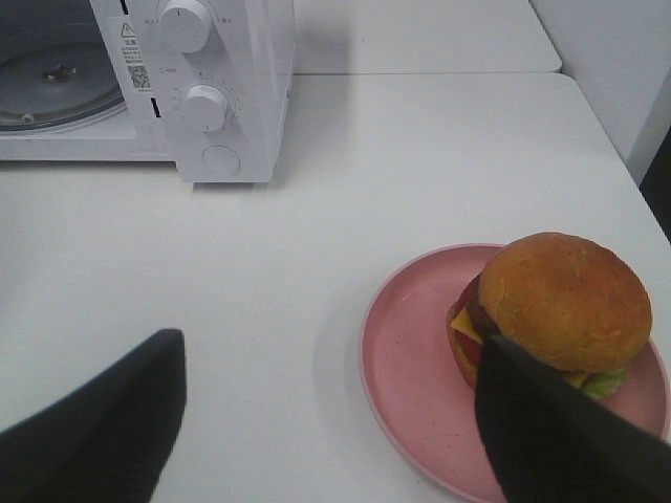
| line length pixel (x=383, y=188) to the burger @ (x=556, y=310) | 25.4 centimeters |
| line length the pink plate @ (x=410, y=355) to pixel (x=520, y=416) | 29.3 centimeters |
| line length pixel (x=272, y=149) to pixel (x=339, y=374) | 23.8 centimeters |
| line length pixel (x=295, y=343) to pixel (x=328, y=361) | 3.1 centimeters |
